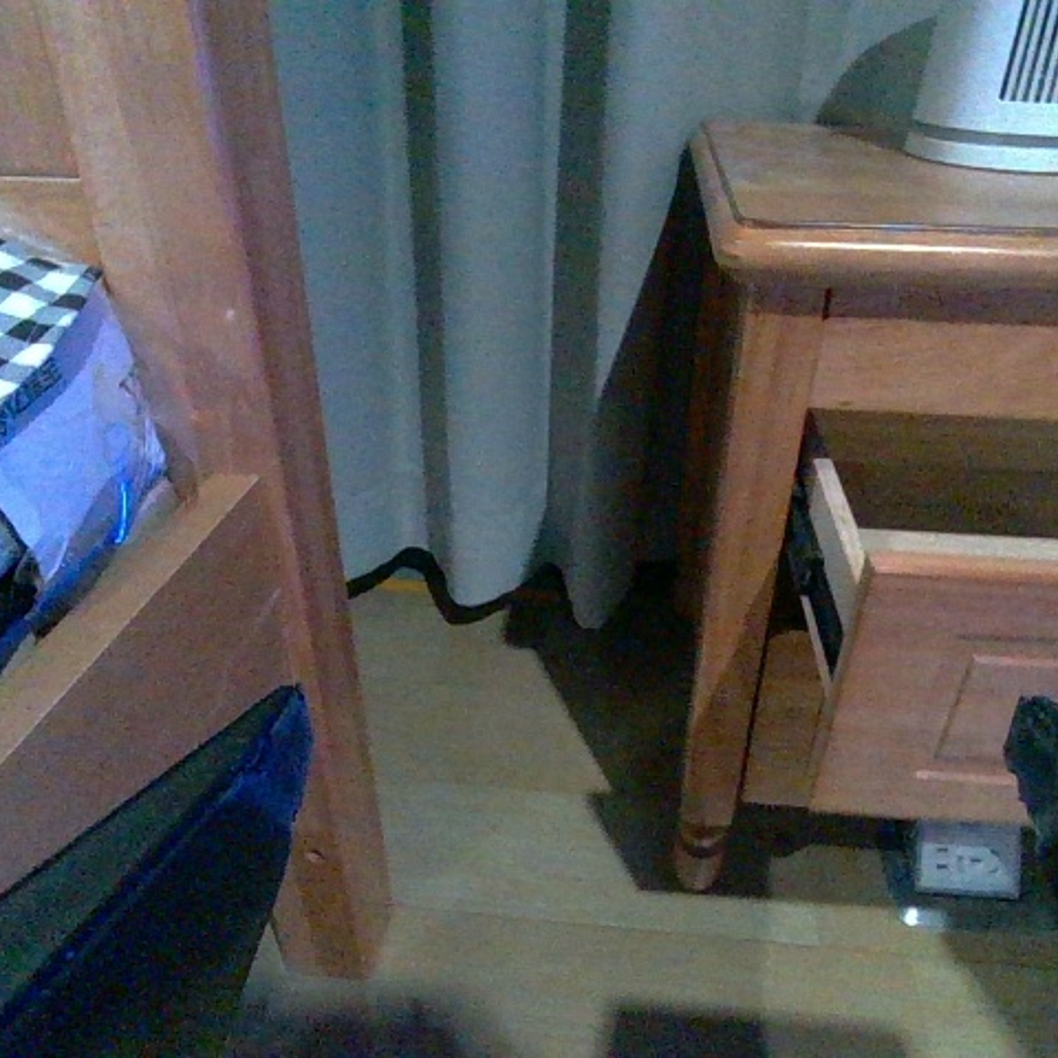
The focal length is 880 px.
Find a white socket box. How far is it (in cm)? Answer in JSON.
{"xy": [964, 860], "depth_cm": 65.2}
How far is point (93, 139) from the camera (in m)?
0.312
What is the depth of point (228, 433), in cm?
38.0
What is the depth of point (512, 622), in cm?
94.6
